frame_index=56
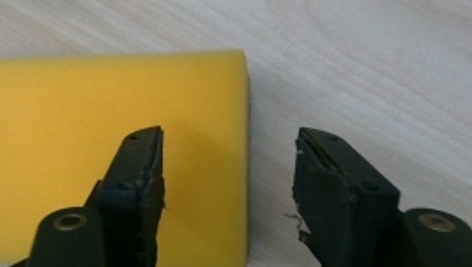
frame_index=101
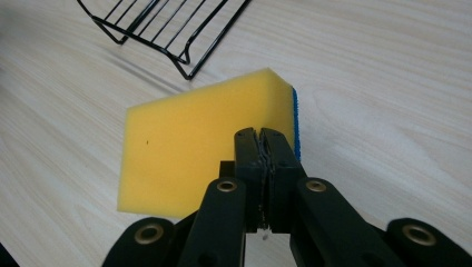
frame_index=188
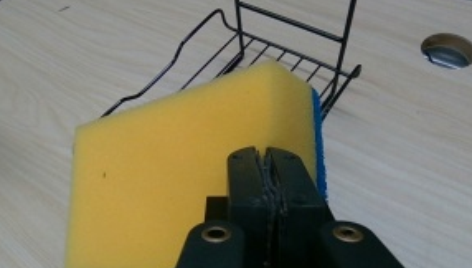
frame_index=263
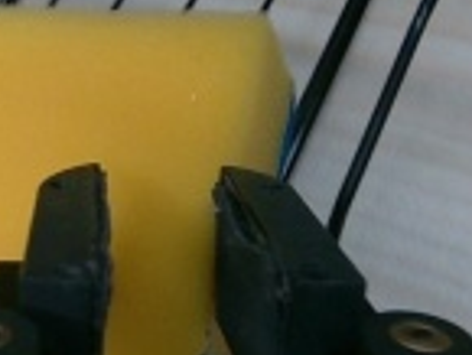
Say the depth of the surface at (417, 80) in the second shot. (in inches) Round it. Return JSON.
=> {"answer_in": 7}
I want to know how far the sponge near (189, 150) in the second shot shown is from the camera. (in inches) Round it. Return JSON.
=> {"answer_in": 6}
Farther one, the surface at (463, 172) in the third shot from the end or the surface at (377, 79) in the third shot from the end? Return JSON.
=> {"answer": "surface at (377, 79) in the third shot from the end"}
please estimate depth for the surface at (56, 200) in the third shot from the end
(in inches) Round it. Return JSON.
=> {"answer_in": 9}
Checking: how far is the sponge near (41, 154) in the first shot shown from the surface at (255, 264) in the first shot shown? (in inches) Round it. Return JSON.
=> {"answer_in": 3}
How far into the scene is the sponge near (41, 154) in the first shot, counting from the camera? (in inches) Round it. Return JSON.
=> {"answer_in": 5}
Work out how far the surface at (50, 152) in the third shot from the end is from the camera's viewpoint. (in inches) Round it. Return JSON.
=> {"answer_in": 10}
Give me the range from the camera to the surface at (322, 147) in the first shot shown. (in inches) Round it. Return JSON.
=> {"answer_in": 4}
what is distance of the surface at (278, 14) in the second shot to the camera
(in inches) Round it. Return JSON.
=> {"answer_in": 10}
